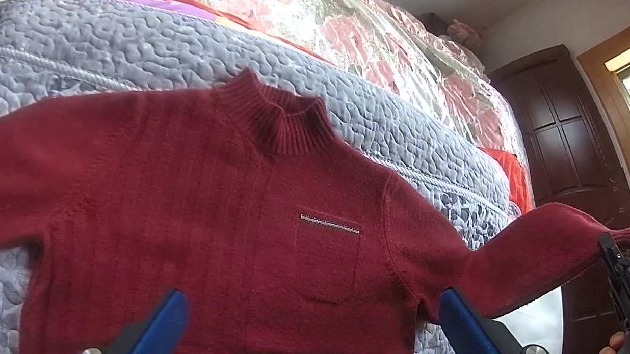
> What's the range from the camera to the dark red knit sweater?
37.1cm.
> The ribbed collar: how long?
16.6cm.
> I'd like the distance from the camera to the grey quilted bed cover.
29.3cm.
